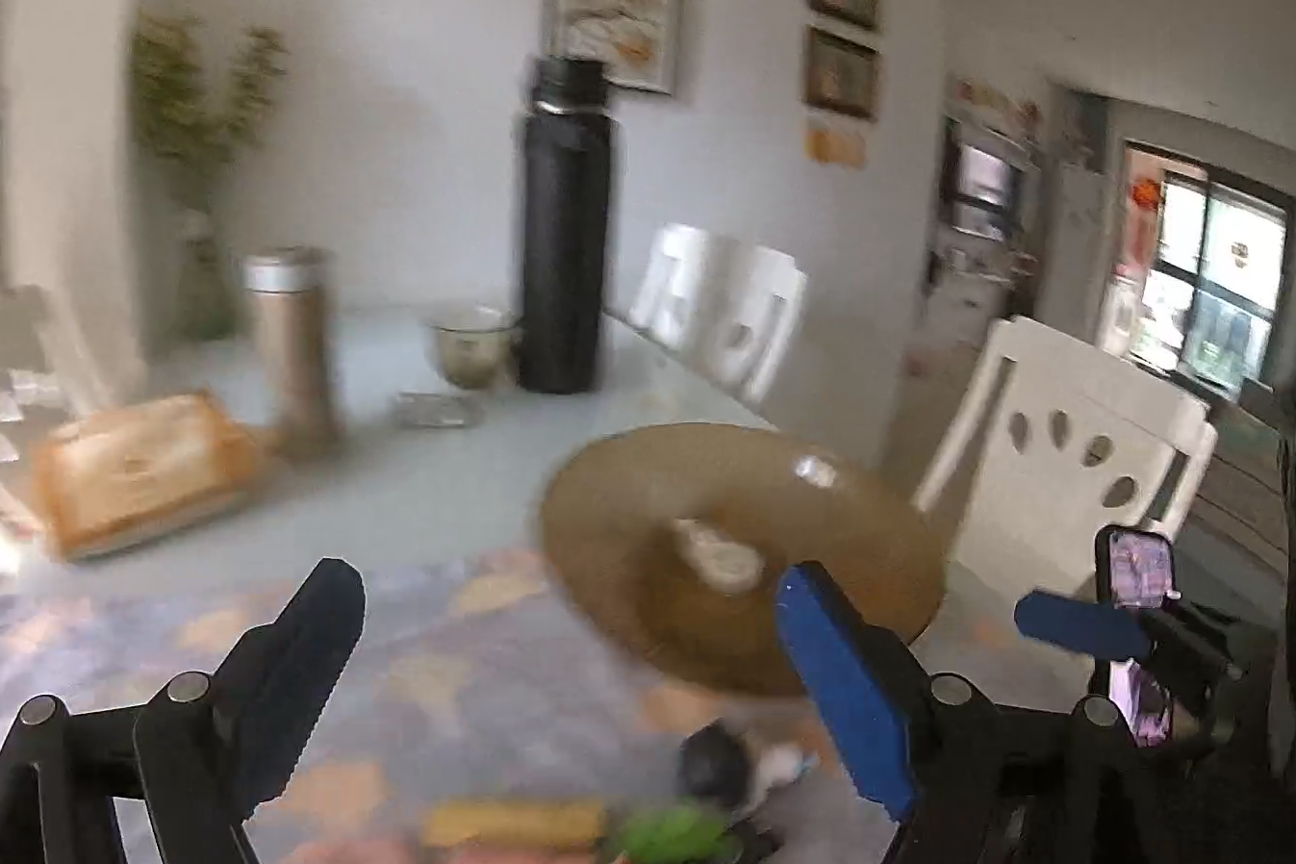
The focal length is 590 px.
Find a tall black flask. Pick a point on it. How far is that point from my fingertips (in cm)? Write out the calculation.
Where the fingertips would meet: pixel (564, 560), depth ≈ 13.1 cm
Tall black flask: pixel (561, 234), depth ≈ 62.0 cm
Forward = object depth − fingertip depth = 62.0 − 13.1 = 48.9 cm
Right of the fingertips ≈ -0.4 cm
Down from the fingertips ≈ -22.0 cm
Straight-line distance = √(forward² + right² + down²) = √(48.9² + (-0.4)² + (-22.0)²) = 53.6 cm
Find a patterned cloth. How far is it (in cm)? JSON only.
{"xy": [120, 656], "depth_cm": 27.5}
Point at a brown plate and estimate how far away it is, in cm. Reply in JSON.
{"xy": [667, 514], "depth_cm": 45.2}
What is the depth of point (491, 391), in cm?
70.5
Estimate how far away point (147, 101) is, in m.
0.63
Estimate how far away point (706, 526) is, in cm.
44.3
